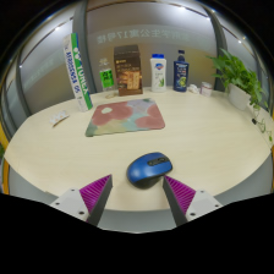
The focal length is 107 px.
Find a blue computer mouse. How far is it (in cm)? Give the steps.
Pixel: (147, 169)
Edge pixels: (138, 158), (158, 180)
Size in the image = √((158 − 138)² + (180 − 158)²) = 30 px
Real size ≈ 5.6 cm
Distance = focal length × real size ÷ size in the image = 107 × 5.6 ÷ 30 = 20.0 cm
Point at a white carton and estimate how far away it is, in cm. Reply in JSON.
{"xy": [158, 71], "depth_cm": 42.7}
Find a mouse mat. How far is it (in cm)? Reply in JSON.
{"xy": [126, 117], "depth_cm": 35.8}
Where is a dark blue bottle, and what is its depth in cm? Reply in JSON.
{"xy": [181, 71], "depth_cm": 42.2}
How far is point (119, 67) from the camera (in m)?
0.401
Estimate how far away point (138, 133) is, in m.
0.301
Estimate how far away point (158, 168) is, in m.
0.187
